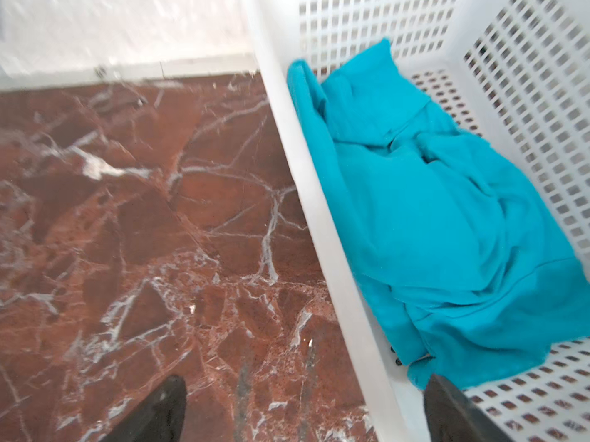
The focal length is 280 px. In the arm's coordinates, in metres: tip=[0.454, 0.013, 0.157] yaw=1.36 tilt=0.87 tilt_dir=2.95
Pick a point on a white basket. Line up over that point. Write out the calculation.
White basket: pixel (521, 51)
Going straight down, the gripper lands at: (302, 369)
Offset right in the picture: about 0.207 m
Offset up in the picture: about 0.253 m
Picture right, in the arm's axes = (cos(yaw), sin(yaw)) = (cos(1.36), sin(1.36)) = (0.209, 0.978)
Picture up, in the arm's axes = (-sin(yaw), cos(yaw)) = (-0.978, 0.209)
Move = offset right * picture right + offset up * picture up = 0.207 * (0.209, 0.978) + 0.253 * (-0.978, 0.209) = (-0.204, 0.255) m
Goal = tip + move = (0.454, 0.013) + (-0.204, 0.255) = (0.250, 0.268) m
Distance to move = sqrt((-0.204)^2 + 0.255^2) = 0.327 m
Lined up before moving (within 0.02 m)? 0.327 >= 0.02, so no
